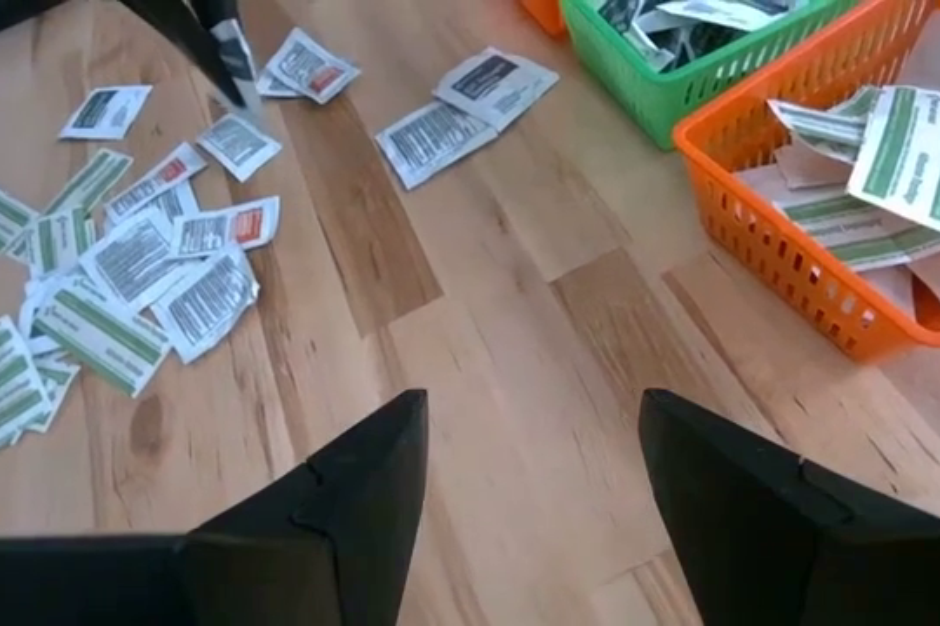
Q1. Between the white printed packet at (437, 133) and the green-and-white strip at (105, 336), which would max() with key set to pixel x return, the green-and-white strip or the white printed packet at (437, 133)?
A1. the white printed packet

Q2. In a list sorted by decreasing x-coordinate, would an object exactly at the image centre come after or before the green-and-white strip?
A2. before

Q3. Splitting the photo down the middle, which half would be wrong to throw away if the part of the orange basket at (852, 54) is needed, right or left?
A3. right

